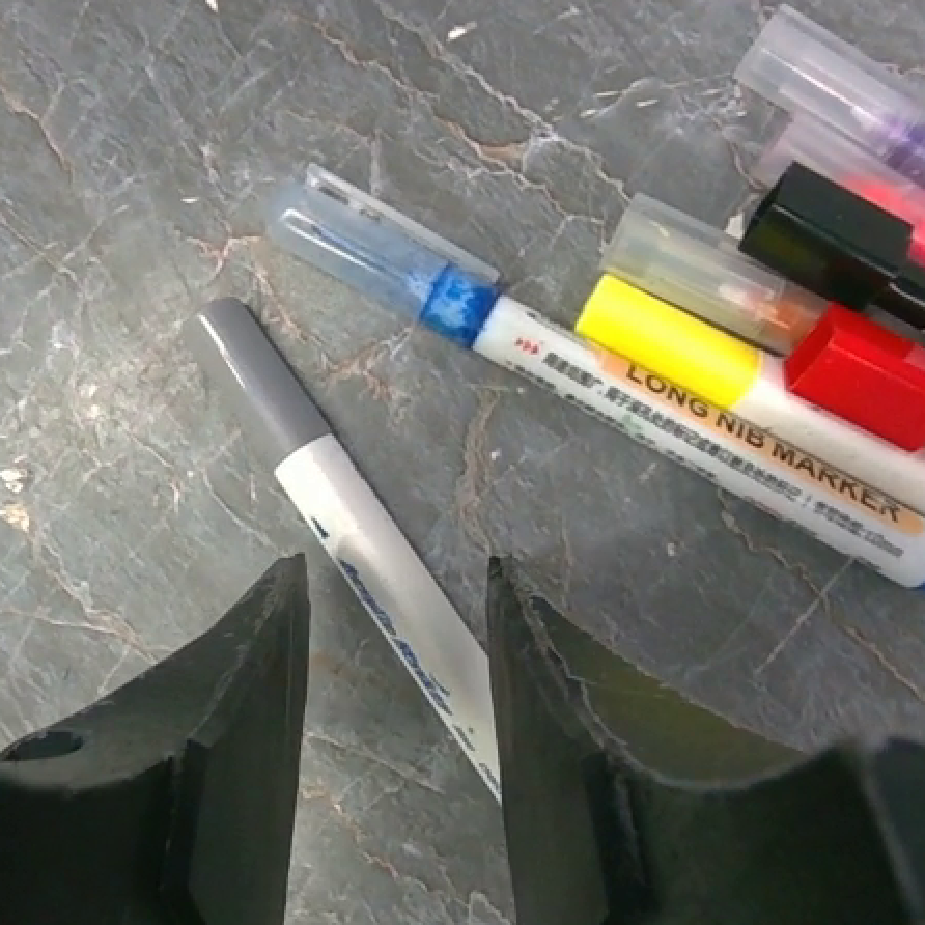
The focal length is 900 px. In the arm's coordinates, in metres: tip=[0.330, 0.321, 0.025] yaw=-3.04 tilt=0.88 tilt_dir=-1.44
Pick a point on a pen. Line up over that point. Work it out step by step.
Pen: pixel (287, 430)
Spot straight below the gripper: (401, 567)
Gap right in the image ≈ -0.021 m
Gap up in the image ≈ 0.024 m
Image right, in the arm's axes = (cos(yaw), sin(yaw)) = (cos(-3.04), sin(-3.04)) = (-0.995, -0.101)
Image up, in the arm's axes = (-sin(yaw), cos(yaw)) = (0.101, -0.995)
Move = gap right × image right + gap up × image up = -0.021 × (-0.995, -0.101) + 0.024 × (0.101, -0.995) = (0.023, -0.022) m
Target = tip + move = (0.330, 0.321) + (0.023, -0.022) = (0.353, 0.299) m
Distance to move = √(0.023² + (-0.022)²) = 0.032 m
Already lined up (within 0.02 m)? 0.032 ≥ 0.02, so no
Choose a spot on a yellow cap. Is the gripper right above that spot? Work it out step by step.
Yellow cap: pixel (629, 324)
Spot straight below the gripper: (401, 567)
Gap right in the image ≈ 0.039 m
Gap up in the image ≈ 0.041 m
Image right, in the arm's axes = (cos(yaw), sin(yaw)) = (cos(-3.04), sin(-3.04)) = (-0.995, -0.101)
Image up, in the arm's axes = (-sin(yaw), cos(yaw)) = (0.101, -0.995)
Move = gap right × image right + gap up × image up = 0.039 × (-0.995, -0.101) + 0.041 × (0.101, -0.995) = (-0.035, -0.045) m
Target = tip + move = (0.330, 0.321) + (-0.035, -0.045) = (0.295, 0.276) m
Distance to move = √((-0.035)² + (-0.045)²) = 0.057 m
Lined up (within 0.02 m)? 0.057 ≥ 0.02, so no
